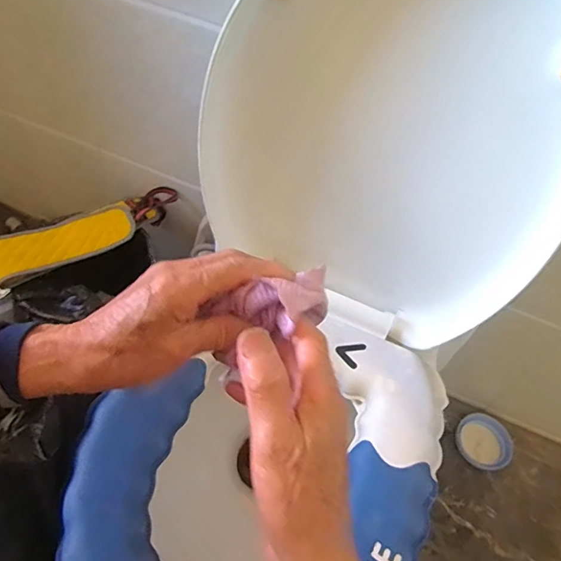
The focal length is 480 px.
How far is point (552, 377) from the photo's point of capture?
2.857ft

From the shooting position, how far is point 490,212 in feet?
1.57

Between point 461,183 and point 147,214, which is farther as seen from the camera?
point 147,214

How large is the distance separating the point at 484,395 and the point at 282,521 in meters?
0.85

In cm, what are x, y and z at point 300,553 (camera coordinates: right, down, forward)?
(1.0, 13.6, 24.0)

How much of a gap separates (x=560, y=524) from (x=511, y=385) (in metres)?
0.26

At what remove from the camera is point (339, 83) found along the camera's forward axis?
474mm

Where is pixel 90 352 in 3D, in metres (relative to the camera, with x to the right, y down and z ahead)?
(-0.115, 0.043, 0.288)

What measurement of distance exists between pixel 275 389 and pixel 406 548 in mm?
311

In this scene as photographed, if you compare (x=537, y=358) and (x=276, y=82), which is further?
(x=537, y=358)

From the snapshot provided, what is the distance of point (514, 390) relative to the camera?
93.2cm

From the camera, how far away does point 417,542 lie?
1.548ft

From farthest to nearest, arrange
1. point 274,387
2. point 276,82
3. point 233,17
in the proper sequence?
point 276,82
point 233,17
point 274,387

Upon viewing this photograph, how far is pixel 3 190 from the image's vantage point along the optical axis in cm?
121.1

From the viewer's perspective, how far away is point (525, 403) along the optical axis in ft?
3.09

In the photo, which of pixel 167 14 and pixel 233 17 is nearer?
pixel 233 17

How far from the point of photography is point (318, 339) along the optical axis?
0.980ft

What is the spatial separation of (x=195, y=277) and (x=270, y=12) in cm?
26.8

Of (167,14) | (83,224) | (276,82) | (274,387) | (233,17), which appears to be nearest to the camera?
(274,387)

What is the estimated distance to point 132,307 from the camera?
0.30 meters

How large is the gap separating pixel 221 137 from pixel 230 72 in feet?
0.25

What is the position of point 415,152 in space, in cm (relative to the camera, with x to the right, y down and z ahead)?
(14.0, -13.3, 49.9)

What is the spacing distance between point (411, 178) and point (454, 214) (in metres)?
0.06
